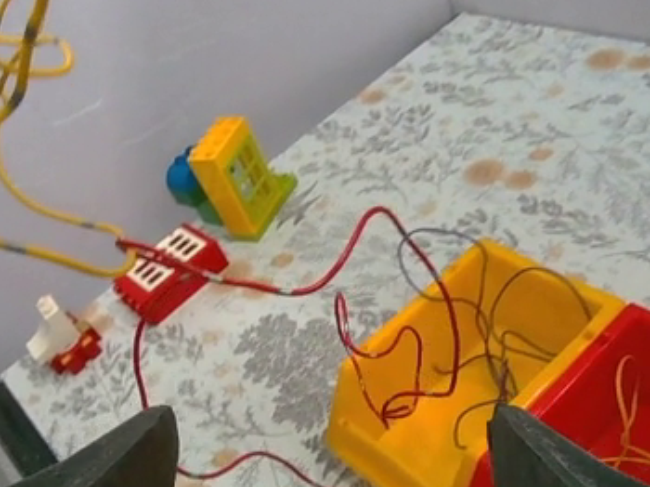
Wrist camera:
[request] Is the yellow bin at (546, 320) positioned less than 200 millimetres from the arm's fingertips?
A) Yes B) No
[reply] B
